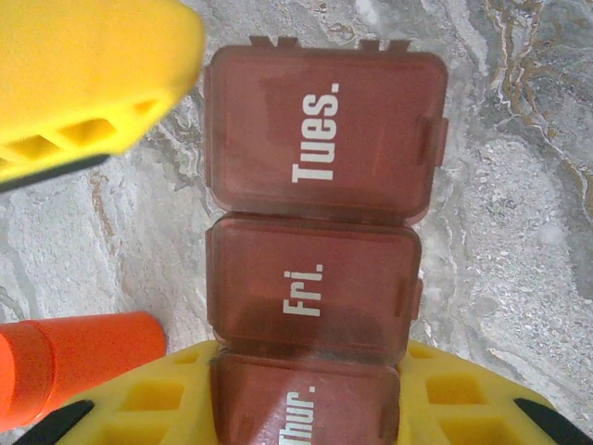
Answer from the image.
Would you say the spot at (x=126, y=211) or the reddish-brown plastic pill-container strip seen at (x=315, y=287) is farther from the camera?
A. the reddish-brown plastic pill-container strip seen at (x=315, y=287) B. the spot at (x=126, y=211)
B.
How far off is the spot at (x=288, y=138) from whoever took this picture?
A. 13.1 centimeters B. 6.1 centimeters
B.
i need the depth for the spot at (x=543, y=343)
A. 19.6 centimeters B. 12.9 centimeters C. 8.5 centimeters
A.
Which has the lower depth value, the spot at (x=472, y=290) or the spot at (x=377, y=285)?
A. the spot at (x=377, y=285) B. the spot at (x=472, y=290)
A.
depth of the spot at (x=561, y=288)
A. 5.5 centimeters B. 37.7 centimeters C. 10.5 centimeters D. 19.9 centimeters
D.
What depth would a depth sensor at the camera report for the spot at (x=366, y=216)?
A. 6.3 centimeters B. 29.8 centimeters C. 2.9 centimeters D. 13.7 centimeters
A.
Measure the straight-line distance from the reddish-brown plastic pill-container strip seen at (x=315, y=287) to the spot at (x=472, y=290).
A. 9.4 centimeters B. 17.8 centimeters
B.
